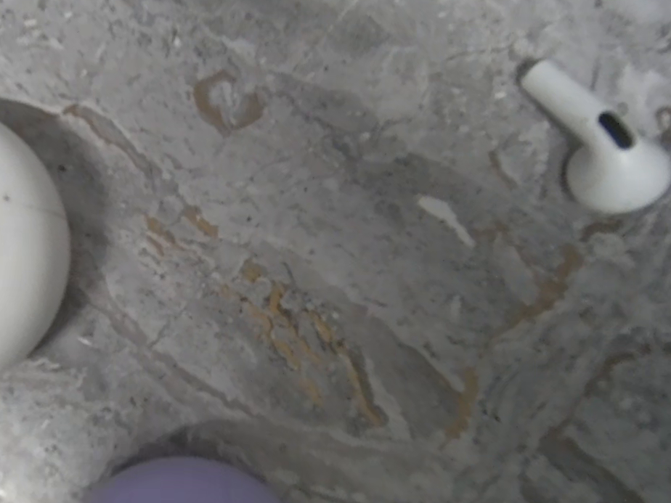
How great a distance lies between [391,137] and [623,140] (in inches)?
1.53

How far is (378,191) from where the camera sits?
0.363 ft

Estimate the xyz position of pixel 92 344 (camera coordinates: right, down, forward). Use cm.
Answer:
(-4.8, 1.7, 8.8)

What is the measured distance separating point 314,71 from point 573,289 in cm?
6.8

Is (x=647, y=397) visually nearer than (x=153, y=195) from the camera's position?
No

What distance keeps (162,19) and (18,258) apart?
0.059m

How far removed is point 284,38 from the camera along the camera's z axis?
10.9 cm

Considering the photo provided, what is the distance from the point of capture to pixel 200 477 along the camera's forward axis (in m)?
0.085

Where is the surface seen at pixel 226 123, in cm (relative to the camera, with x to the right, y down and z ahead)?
(-2.3, -2.5, 10.3)

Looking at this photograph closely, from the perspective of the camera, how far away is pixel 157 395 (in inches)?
3.57

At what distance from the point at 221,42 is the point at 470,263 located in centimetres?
6.8

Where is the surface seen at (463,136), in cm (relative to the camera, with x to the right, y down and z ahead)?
(2.4, -2.2, 11.8)

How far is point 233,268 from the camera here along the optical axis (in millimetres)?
99

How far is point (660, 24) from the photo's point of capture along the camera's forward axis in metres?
0.134

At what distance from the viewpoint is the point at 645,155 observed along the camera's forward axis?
0.112 m

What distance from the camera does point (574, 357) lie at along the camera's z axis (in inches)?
4.63

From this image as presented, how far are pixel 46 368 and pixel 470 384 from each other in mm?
87

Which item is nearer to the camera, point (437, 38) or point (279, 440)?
point (279, 440)

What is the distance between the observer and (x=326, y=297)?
0.342 ft

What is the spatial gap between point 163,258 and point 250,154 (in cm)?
2.7
